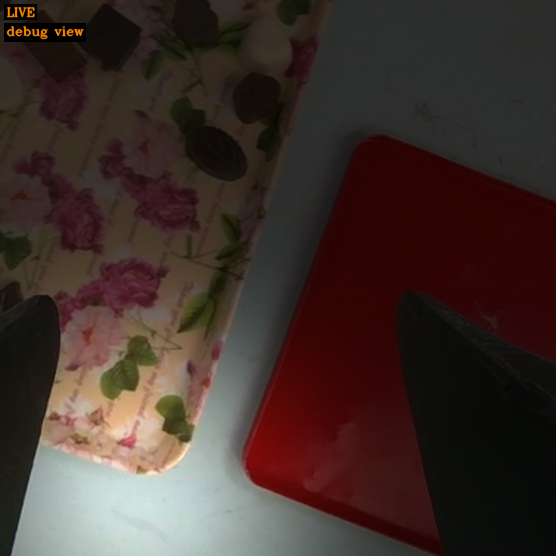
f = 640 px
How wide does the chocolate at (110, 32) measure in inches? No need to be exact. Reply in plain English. The breadth of the chocolate at (110, 32) is about 1 inch.
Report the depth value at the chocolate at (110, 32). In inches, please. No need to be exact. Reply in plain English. The estimated depth of the chocolate at (110, 32) from the camera is 13 inches.
